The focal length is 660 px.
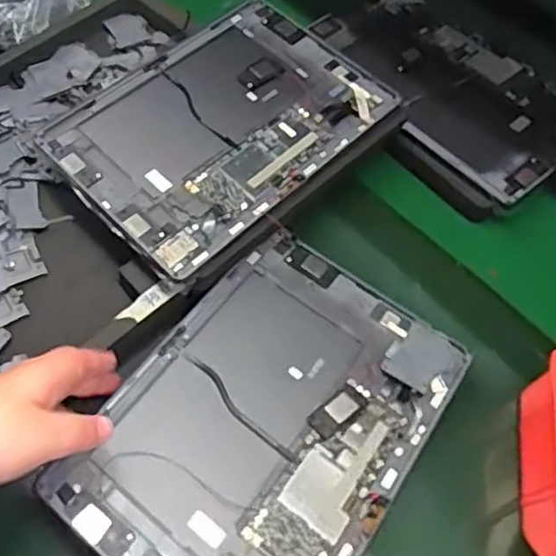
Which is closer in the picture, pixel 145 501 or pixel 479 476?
pixel 145 501

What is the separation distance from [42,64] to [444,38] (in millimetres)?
386

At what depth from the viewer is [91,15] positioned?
1.952 feet

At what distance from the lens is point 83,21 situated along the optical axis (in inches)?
23.38

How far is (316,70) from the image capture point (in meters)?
0.560

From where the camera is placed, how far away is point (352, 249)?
545 mm

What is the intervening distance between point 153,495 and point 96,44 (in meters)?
0.412

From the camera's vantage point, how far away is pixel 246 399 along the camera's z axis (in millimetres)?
445

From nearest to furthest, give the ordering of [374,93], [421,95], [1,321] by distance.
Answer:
[1,321] → [374,93] → [421,95]

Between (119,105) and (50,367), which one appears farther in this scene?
(119,105)

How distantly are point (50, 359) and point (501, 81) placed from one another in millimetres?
491

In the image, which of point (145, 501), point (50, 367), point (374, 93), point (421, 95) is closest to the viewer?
point (50, 367)

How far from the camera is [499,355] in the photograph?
0.543m

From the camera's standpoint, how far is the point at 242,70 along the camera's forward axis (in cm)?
54.4

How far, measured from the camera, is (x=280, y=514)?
1.342ft

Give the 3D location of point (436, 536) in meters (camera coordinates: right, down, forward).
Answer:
(0.095, 0.161, 0.464)

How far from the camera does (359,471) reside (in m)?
0.433

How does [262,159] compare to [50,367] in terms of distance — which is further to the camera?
[262,159]

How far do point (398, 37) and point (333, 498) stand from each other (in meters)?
0.444

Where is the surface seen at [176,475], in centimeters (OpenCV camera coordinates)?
(-6.3, 11.8, 40.9)

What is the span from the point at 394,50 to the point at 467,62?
0.067 metres

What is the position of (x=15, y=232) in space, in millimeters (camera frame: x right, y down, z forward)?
(-202, -35, 483)

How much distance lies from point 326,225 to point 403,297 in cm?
8.1
